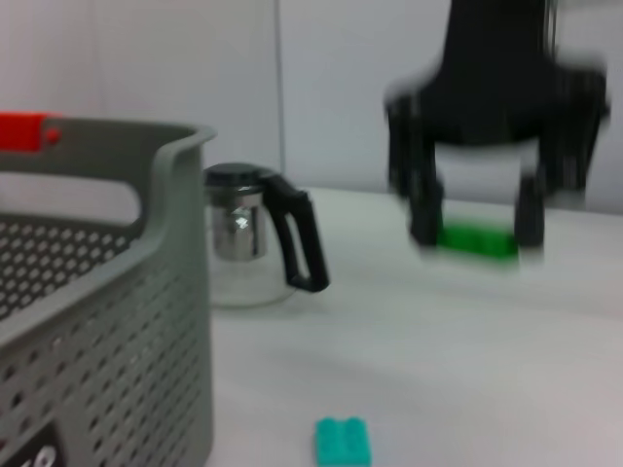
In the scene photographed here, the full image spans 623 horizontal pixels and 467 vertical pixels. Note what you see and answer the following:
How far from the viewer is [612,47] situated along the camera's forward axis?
747mm

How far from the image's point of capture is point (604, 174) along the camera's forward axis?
0.801m

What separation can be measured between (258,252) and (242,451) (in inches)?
8.52

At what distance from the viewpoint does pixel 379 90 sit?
2.783 feet

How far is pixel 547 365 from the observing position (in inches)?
17.46

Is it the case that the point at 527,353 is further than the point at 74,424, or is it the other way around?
the point at 527,353

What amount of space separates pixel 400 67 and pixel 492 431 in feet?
1.901

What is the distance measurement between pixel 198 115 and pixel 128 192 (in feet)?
0.494

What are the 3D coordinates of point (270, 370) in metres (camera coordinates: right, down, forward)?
(-0.026, 0.098, 0.437)

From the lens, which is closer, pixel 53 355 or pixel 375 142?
pixel 53 355

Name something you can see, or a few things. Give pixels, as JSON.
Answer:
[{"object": "glass teapot", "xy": [258, 238]}]

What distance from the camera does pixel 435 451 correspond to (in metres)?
0.355

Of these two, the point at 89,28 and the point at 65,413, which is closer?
the point at 65,413

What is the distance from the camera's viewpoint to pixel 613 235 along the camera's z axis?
0.707 meters

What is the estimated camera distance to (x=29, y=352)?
0.622ft

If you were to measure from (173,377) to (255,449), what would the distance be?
0.331 ft

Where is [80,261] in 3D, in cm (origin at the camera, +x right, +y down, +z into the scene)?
(-14.0, 1.5, 37.2)

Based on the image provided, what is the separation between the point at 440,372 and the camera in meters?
0.434
